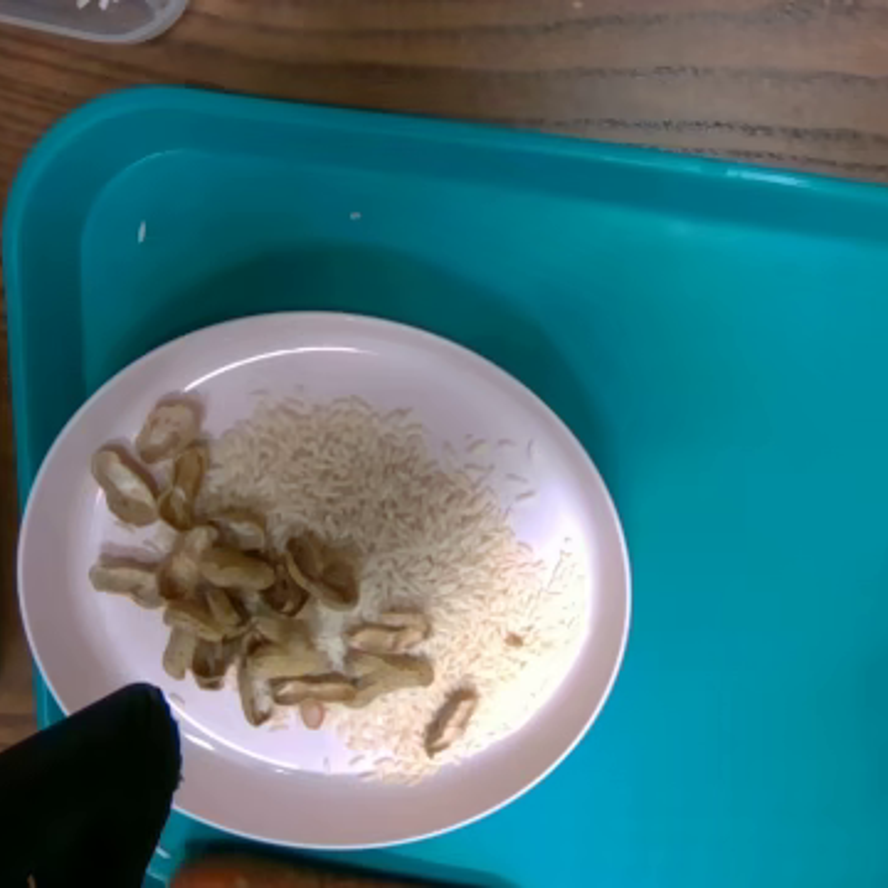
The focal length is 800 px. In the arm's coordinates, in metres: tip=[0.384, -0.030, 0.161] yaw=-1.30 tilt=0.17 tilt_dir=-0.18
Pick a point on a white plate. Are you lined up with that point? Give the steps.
White plate: pixel (270, 790)
Where the gripper would land: (503, 403)
Offset right in the image ≈ -0.082 m
Offset up in the image ≈ -0.139 m
Image right, in the arm's axes = (cos(yaw), sin(yaw)) = (cos(-1.30), sin(-1.30)) = (0.267, -0.964)
Image up, in the arm's axes = (-sin(yaw), cos(yaw)) = (0.964, 0.267)
Move = offset right × image right + offset up × image up = -0.082 × (0.267, -0.964) + (-0.139) × (0.964, 0.267) = (-0.156, 0.042) m
Goal = tip + move = (0.384, -0.030) + (-0.156, 0.042) = (0.228, 0.012) m
Distance to move = √((-0.156)² + 0.042²) = 0.162 m
Lined up (within 0.02 m)? 0.162 ≥ 0.02, so no
